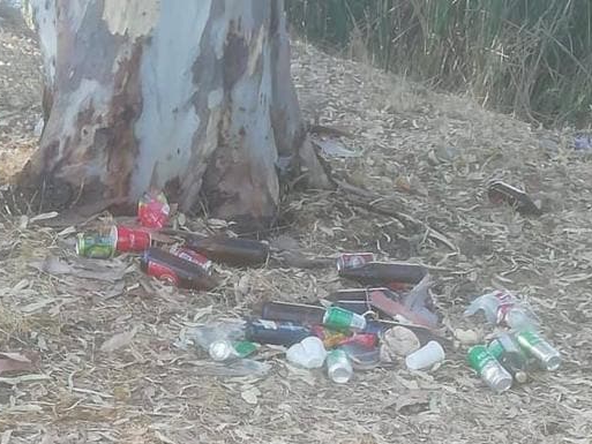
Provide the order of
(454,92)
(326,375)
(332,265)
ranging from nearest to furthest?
(326,375), (332,265), (454,92)

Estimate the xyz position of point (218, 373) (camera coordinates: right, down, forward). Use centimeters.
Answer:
(-21, 42, 326)

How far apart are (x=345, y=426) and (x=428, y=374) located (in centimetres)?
40

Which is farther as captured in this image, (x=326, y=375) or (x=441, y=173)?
(x=441, y=173)

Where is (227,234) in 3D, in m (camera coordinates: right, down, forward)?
(-0.23, 0.04, 4.01)

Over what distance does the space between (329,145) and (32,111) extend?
1336 millimetres

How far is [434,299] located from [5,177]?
66.4 inches

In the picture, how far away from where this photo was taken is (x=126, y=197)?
401 cm

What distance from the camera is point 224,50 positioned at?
155 inches

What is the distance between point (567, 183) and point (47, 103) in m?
2.16

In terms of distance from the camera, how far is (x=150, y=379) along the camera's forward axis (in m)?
3.20

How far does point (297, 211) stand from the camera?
4.27 m

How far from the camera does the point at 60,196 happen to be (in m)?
4.01

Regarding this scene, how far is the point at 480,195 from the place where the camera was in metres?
4.71

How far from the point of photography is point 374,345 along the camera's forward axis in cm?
345

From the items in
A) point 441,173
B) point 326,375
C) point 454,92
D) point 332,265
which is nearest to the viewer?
point 326,375

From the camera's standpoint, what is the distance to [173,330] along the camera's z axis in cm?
346

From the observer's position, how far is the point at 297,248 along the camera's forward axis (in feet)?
13.3

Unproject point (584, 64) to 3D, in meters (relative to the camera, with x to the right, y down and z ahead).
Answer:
(1.56, -0.86, 6.39)

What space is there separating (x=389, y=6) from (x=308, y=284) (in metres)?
3.34

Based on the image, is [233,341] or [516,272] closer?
[233,341]

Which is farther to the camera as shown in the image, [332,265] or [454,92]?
[454,92]

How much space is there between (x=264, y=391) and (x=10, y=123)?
2360 mm
